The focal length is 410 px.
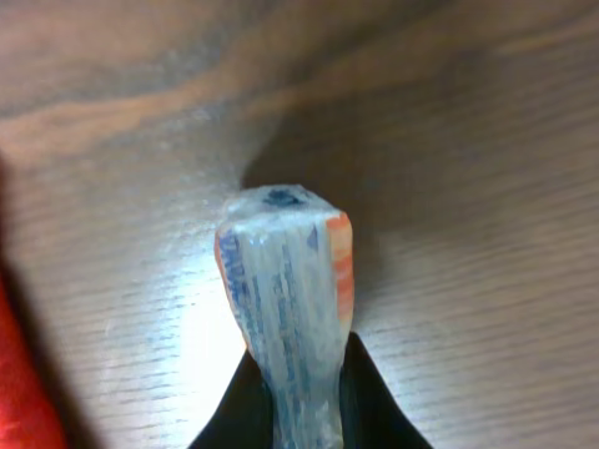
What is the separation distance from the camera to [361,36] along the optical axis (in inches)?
4.59

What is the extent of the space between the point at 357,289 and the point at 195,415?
7.9cm

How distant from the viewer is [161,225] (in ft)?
0.44

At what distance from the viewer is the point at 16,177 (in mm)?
133

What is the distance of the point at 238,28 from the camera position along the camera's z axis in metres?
0.12

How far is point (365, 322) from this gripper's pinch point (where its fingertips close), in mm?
50

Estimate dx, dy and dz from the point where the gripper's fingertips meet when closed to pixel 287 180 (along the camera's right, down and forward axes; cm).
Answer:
(-0.3, -4.8, 3.3)

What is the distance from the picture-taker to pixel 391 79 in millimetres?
119

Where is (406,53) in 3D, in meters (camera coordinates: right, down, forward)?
(0.031, -0.050, 0.117)

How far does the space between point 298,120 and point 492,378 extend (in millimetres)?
111

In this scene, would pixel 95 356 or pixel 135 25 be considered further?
pixel 95 356

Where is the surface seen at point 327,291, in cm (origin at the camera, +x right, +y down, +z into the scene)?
(0.5, 1.2, 7.3)

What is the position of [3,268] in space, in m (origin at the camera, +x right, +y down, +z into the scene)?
(-0.105, 0.016, 0.142)

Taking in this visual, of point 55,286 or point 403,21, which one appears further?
point 55,286

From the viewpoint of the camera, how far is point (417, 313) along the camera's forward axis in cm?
13.7

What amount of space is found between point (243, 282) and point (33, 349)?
0.12 meters

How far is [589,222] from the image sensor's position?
12.6cm

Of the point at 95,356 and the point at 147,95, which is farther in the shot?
the point at 95,356

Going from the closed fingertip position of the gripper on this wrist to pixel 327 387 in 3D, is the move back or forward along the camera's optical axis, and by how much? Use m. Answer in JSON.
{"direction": "back", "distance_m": 0.026}

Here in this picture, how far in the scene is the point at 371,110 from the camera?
12.2 centimetres

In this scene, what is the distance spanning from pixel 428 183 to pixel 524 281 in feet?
0.15

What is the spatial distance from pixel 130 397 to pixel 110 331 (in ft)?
0.09

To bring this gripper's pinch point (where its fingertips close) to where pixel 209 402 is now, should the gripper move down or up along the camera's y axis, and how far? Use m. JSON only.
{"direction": "down", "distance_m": 0.032}

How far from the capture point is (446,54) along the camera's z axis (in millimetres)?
116

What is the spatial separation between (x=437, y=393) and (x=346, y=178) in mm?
84
